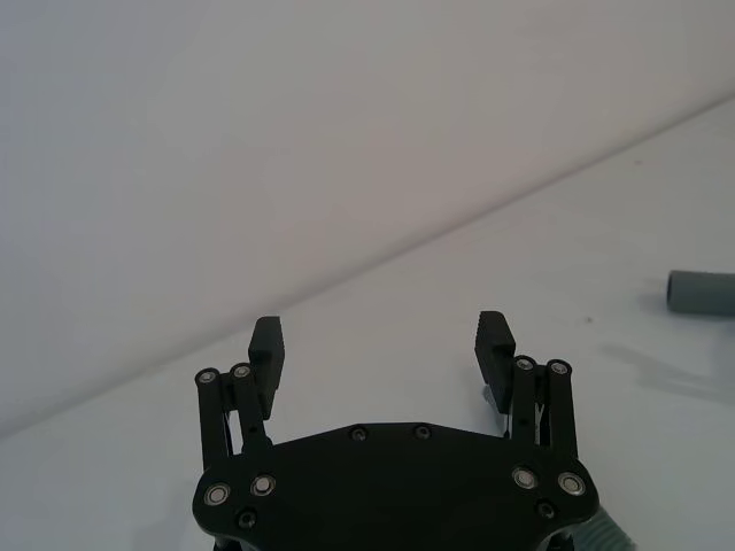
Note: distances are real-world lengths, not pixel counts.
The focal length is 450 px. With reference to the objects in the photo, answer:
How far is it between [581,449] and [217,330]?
283 millimetres

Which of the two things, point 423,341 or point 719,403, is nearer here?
point 719,403

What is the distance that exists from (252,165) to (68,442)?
0.230 m

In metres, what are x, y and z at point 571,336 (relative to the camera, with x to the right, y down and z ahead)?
(0.149, 0.044, 0.327)

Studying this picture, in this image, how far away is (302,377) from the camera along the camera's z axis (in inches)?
13.53

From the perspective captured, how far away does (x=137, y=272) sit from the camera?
1.058 ft

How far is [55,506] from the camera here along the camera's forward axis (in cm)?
26.9

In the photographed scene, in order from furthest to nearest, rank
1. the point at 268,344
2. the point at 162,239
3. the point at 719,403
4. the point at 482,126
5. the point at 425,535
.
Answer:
the point at 482,126
the point at 162,239
the point at 719,403
the point at 268,344
the point at 425,535

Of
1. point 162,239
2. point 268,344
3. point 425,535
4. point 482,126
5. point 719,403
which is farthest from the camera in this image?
point 482,126

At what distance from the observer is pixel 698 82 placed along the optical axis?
0.597 meters

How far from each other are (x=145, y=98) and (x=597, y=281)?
0.358 meters

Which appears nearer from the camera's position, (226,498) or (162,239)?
(226,498)

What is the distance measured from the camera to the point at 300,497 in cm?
9.7

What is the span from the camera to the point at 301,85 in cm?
31.4

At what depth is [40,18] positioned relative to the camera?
0.755 feet

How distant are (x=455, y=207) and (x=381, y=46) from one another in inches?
7.25

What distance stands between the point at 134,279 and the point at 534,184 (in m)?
0.426

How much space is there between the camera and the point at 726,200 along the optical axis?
43.2cm

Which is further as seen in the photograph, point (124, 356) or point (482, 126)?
point (482, 126)

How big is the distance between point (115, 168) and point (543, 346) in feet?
1.022

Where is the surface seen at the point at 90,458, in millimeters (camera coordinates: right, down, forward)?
(-182, 120, 295)

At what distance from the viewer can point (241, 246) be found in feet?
1.162

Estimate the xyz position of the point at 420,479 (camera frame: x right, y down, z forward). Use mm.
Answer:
(12, 45, 101)
